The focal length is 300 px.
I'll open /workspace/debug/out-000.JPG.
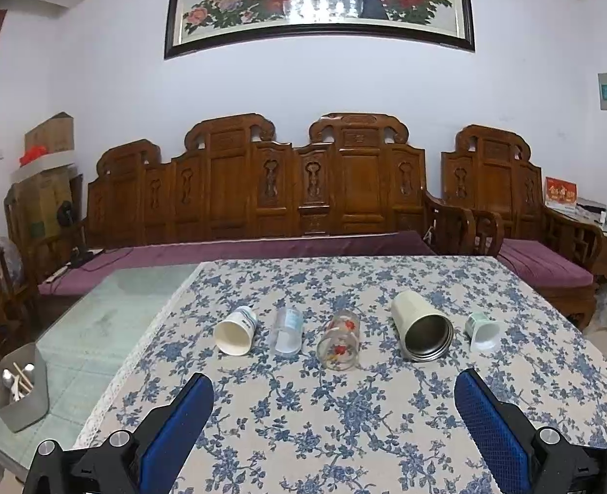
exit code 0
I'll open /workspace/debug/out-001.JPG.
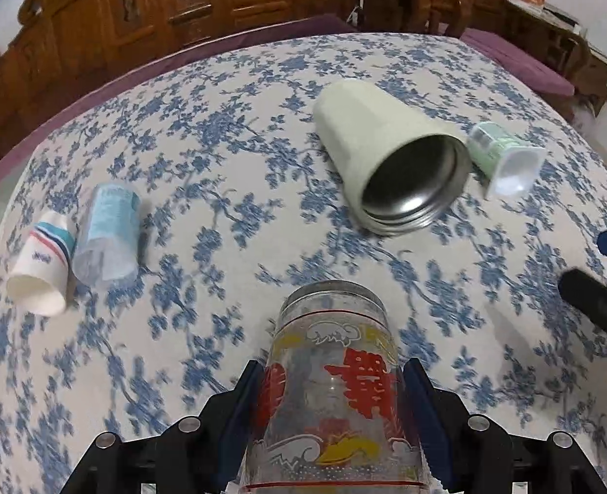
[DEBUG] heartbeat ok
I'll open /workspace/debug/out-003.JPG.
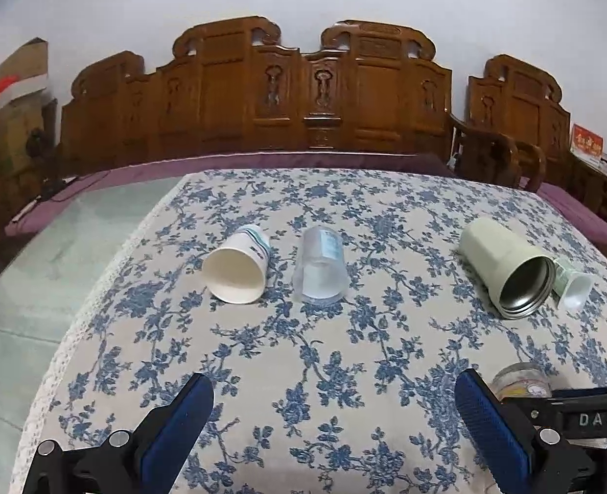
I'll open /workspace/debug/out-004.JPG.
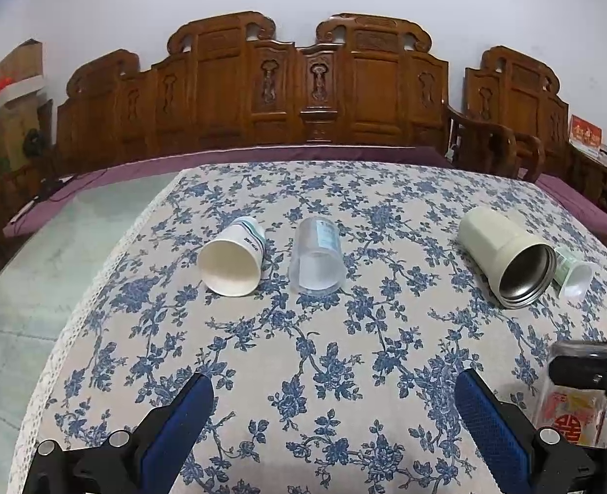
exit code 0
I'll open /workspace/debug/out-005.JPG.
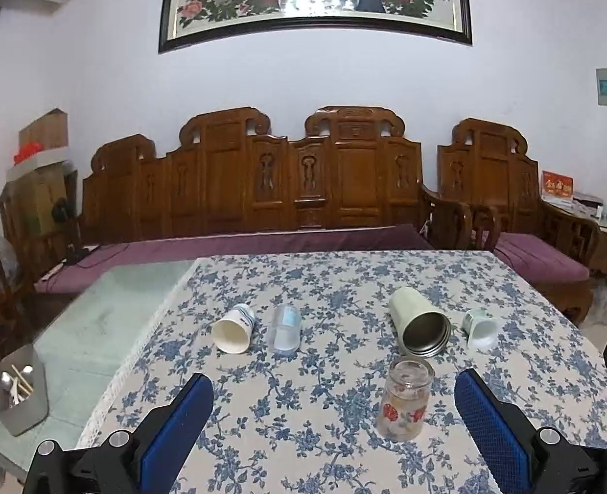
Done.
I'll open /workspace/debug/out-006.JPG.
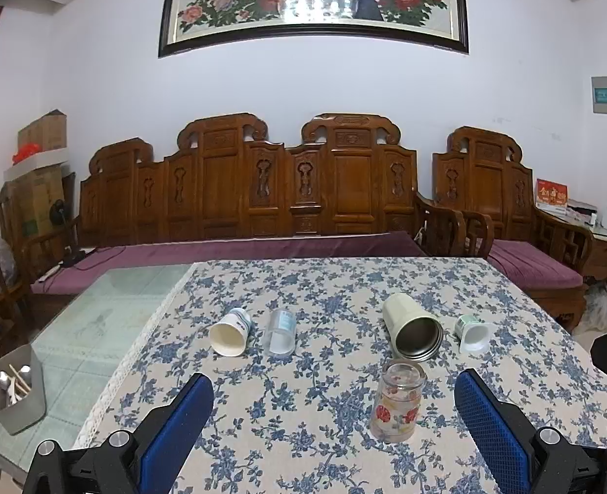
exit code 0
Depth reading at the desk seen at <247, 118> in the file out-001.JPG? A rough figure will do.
0.3 m.
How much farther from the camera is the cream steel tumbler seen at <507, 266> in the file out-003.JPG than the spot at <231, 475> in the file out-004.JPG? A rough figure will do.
0.1 m.
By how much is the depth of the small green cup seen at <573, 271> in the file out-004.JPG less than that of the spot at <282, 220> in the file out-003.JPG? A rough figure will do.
0.2 m.
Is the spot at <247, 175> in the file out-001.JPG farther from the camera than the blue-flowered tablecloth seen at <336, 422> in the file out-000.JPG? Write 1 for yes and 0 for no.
0
